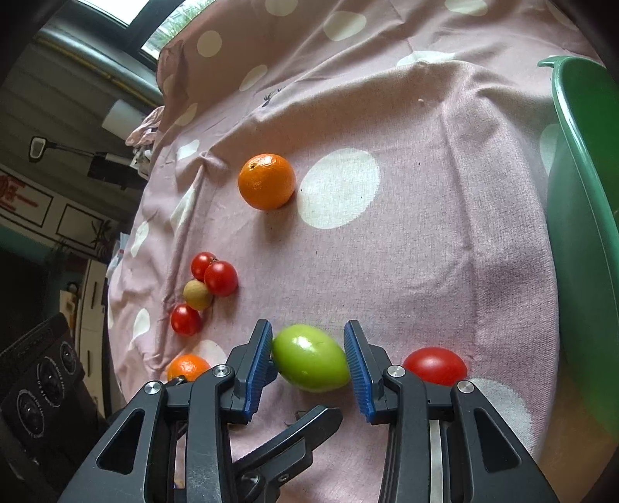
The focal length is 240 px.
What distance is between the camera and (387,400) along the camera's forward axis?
0.225 feet

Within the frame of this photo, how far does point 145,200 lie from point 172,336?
1.101 ft

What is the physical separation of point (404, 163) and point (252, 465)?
185 millimetres

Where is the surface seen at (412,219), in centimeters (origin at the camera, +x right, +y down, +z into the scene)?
(6.1, -2.7, 12.9)

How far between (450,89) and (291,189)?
14.8cm

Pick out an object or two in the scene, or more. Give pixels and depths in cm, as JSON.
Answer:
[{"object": "green fruit", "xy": [311, 364], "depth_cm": 10.5}, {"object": "spotted cloth", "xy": [406, 271], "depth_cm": 12.3}]

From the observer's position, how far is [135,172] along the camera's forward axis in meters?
1.020

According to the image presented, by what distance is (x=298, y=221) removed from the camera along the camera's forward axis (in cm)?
17.9

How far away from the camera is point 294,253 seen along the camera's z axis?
0.172 m

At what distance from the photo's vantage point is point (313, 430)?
8.1cm

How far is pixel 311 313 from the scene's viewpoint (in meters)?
0.150

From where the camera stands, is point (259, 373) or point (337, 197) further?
point (337, 197)

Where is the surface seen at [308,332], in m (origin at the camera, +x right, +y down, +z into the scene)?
(0.000, 0.033, 0.113)

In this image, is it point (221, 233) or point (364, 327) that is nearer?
point (364, 327)

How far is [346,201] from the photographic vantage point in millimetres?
161

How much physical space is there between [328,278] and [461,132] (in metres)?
0.125

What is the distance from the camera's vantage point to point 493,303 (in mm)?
82

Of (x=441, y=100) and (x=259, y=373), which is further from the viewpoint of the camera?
(x=441, y=100)
